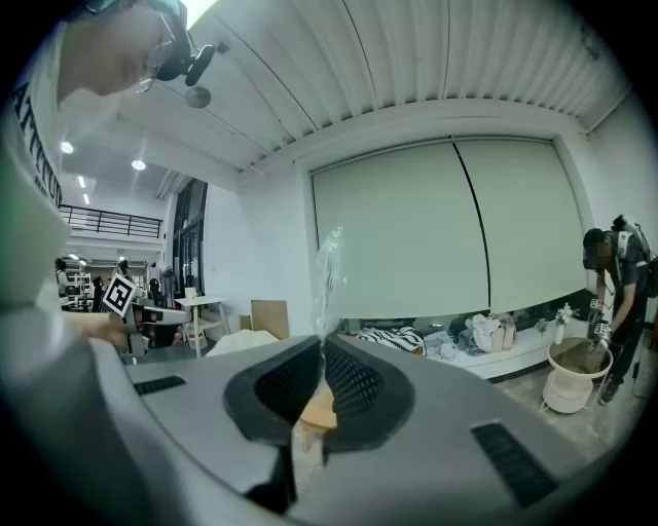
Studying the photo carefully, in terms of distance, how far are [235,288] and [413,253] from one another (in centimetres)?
240.8

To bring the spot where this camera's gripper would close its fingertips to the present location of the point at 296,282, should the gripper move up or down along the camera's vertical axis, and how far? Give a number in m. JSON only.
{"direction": "down", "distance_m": 0.173}

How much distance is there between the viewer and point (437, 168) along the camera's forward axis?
128.4 centimetres

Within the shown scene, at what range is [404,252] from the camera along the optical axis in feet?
4.710

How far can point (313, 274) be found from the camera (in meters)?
1.665

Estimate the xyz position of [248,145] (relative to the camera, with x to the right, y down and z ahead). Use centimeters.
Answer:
(-101.2, -151.2, 161.7)

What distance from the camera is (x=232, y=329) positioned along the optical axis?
6.368 ft

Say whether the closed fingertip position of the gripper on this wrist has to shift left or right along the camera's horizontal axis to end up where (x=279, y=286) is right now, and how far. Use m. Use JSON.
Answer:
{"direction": "left", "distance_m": 0.558}

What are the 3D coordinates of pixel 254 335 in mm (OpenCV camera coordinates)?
(-884, 910, 1715)

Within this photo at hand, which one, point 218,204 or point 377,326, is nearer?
point 377,326

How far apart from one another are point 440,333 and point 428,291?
545mm

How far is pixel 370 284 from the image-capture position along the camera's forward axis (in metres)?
1.565

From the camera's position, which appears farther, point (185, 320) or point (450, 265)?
point (185, 320)

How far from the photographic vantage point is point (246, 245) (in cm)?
209.1

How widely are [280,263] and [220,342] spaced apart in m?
1.192

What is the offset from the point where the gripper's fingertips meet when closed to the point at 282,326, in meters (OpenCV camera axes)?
(-0.521, 0.721, 1.643)

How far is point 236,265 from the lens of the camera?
2.169m

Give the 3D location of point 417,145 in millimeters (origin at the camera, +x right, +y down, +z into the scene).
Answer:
(1018, -1296, 1344)

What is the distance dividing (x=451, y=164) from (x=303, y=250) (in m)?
1.861

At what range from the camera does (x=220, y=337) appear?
1980 millimetres

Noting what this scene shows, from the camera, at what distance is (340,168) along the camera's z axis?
173.0 centimetres

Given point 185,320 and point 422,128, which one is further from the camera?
point 185,320

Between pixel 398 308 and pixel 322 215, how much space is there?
1.338 m

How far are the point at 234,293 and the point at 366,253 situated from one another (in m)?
1.999

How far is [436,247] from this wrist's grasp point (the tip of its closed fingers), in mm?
1616

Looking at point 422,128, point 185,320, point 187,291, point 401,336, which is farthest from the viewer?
point 187,291

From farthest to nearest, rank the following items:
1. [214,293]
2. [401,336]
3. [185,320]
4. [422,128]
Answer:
[214,293] > [185,320] > [422,128] > [401,336]
